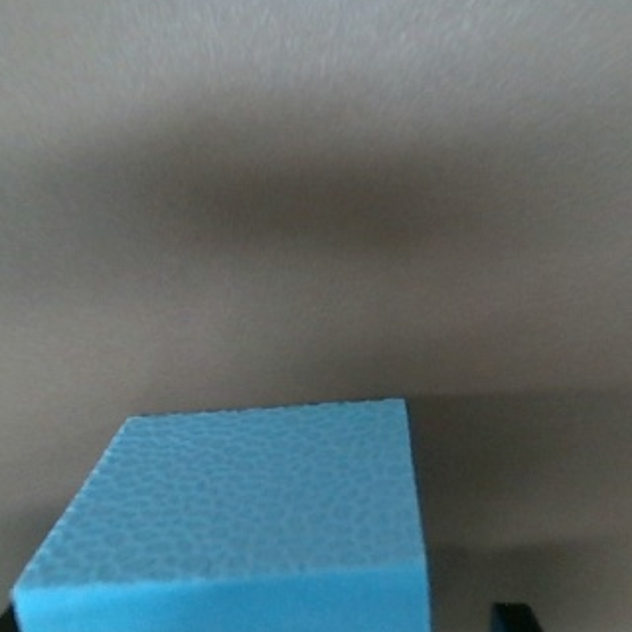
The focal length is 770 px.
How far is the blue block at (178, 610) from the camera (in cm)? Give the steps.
Physical span ≈ 5.9 cm
Endpoints: (19, 619), (427, 597)
Span in pixels = √((427 − 19)² + (619 − 597)²) = 409 px
Distance = focal length × physical span / span in pixels = 770 × 5.9 / 409 = 11.1 cm
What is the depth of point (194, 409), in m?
0.159
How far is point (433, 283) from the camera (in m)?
0.148
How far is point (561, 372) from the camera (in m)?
0.154
